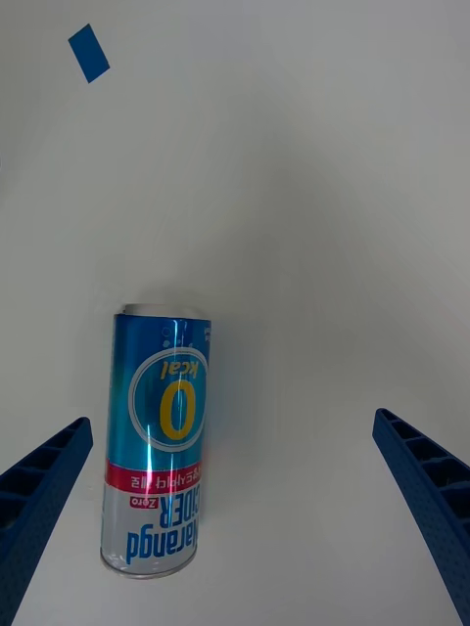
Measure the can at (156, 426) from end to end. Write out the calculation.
True size ≈ 13.0 cm
Endpoints: (147, 578), (163, 312)
Size in pixels = √((163 − 147)² + (578 − 312)²) = 266 px
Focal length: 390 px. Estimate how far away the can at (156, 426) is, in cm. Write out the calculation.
Distance from the camera = focal length × true size / size in pixels = 390 × 13.0 / 266 = 19.1 cm
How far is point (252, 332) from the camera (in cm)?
22.7
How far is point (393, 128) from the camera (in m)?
0.210
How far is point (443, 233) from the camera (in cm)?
20.3
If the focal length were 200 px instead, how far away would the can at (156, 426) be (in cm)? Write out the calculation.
Distance from the camera = focal length × true size / size in pixels = 200 × 13.0 / 266 = 9.8 cm
